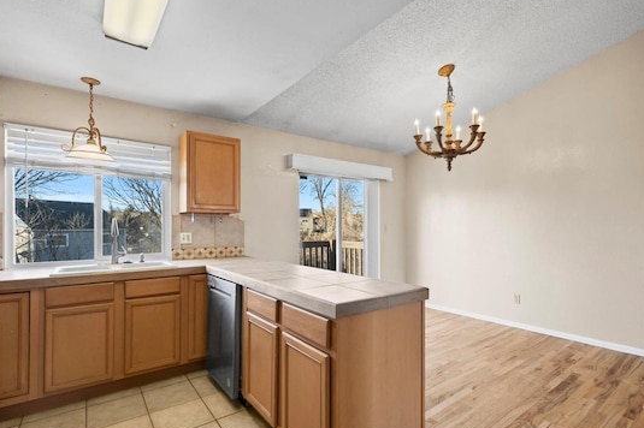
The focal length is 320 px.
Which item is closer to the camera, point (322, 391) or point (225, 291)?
point (322, 391)

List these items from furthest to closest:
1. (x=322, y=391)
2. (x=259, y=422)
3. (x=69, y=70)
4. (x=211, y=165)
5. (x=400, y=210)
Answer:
1. (x=400, y=210)
2. (x=211, y=165)
3. (x=69, y=70)
4. (x=259, y=422)
5. (x=322, y=391)

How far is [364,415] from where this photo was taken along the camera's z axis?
4.62 feet

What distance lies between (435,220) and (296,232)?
2145 mm

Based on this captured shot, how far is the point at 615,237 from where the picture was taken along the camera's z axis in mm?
3236

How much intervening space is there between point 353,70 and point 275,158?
130cm

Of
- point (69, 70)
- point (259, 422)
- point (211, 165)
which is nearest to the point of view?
point (259, 422)

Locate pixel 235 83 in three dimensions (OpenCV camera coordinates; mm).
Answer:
(-712, -1068, 2661)

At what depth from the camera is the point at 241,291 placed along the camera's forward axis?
2145 millimetres

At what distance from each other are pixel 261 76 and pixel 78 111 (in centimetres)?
157

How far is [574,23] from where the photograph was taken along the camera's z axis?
114 inches

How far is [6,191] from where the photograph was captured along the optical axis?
242 cm

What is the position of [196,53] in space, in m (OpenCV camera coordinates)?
(-0.87, -1.12, 2.26)

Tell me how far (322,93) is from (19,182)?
2679 mm

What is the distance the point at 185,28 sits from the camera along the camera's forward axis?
2.01 meters

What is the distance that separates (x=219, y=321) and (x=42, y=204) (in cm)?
175

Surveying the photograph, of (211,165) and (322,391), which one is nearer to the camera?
(322,391)

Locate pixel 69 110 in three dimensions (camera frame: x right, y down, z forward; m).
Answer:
(-2.08, -0.85, 2.65)

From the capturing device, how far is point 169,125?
311 cm

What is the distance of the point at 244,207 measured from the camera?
351 centimetres

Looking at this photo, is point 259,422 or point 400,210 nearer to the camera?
point 259,422

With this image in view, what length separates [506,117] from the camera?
13.3 feet

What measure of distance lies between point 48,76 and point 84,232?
1.24m
